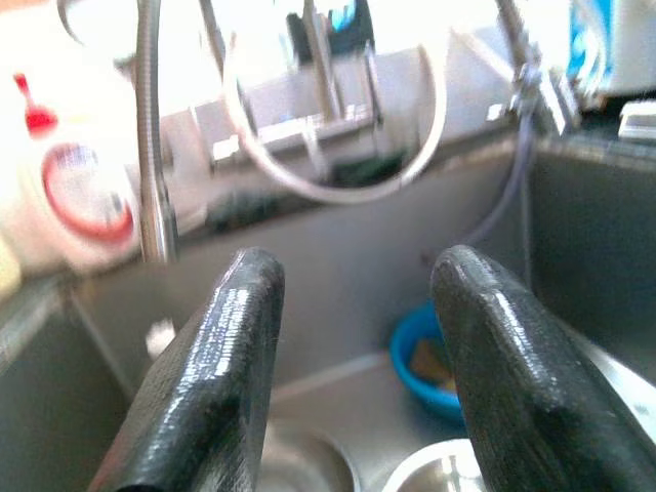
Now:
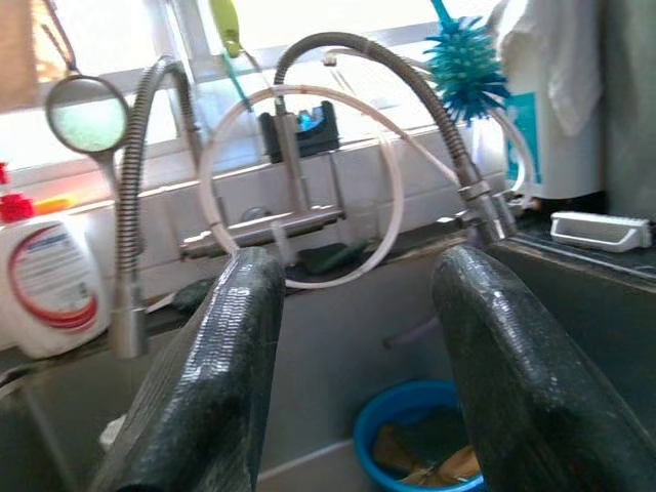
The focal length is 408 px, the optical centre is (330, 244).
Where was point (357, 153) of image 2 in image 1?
[394, 50]
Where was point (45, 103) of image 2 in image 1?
[58, 2]
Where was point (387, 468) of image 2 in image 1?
[423, 378]
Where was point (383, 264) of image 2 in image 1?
[423, 179]
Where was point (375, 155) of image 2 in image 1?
[415, 51]
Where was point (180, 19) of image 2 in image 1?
out of view
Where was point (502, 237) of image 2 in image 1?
[560, 133]
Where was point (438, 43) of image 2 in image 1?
out of view
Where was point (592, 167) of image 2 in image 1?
out of view
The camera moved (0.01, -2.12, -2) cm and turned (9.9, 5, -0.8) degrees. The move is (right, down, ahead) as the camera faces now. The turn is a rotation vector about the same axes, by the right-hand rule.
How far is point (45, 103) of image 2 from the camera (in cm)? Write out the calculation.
Match in image 1: (58, 2)
Lens distortion: small
Without the rotation = (58, 2) rotated by (-9.9, -5, 0.8) degrees = (33, 74)
Shift in y = 74 - 103 = -29 px
Pixels from centre = 74 - 244 = -170 px
Depth = (focal length * move down - pixels from centre * move ahead) / shift = (408 * (-2.12) - (-170) * (-2)) / (-29) = (-864.96 - 340) / (-29) = -1204.96 / (-29) = 41.6 cm
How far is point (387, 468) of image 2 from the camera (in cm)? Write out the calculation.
Match in image 1: (423, 378)
Lens distortion: small
Without the rotation = (423, 378) rotated by (-9.9, -5, 0.8) degrees = (389, 460)
Shift in y = 460 - 468 = -8 px, too small to triangulate
Depth ~ 44.4 cm
